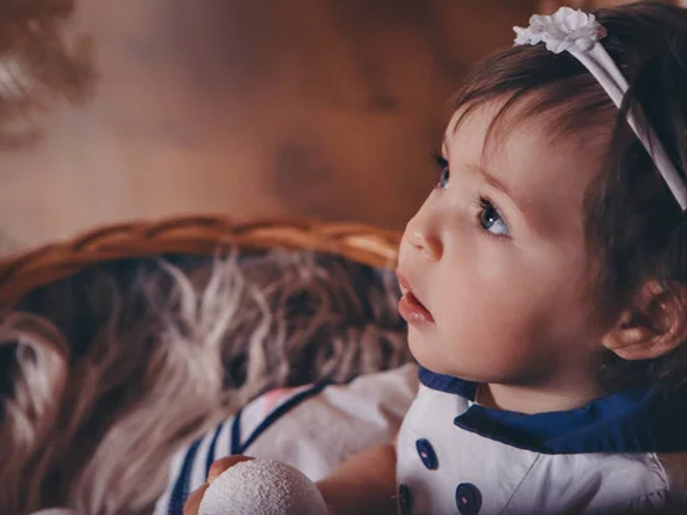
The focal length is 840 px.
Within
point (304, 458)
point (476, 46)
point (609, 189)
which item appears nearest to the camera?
point (609, 189)

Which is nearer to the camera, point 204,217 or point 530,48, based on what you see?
point 530,48

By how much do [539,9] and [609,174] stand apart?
1078mm

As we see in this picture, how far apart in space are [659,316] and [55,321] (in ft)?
2.06

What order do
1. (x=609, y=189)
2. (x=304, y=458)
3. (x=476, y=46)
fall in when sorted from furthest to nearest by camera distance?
(x=476, y=46)
(x=304, y=458)
(x=609, y=189)

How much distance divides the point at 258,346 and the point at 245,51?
3.01 feet

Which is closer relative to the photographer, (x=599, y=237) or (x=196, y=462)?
(x=599, y=237)

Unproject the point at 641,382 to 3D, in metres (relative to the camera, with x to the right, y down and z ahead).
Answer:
(0.20, 0.08, 0.56)

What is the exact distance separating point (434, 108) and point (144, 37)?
1.94ft

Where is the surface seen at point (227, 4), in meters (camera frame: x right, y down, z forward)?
(-0.24, -0.51, 1.72)

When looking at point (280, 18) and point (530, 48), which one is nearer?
point (530, 48)

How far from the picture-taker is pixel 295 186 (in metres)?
1.49

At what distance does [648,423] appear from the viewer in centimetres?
54

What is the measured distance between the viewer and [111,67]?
1629 mm

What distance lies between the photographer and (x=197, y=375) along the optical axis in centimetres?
90

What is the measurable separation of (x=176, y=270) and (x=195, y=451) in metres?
0.24

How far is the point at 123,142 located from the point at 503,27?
74 cm

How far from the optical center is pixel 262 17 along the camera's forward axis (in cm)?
171

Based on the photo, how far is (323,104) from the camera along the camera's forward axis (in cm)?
160

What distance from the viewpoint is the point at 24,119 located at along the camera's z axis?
89 centimetres

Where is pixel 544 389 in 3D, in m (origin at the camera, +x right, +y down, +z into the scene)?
(0.14, 0.09, 0.57)

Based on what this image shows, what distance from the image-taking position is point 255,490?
538 millimetres

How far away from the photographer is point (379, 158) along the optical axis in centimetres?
150
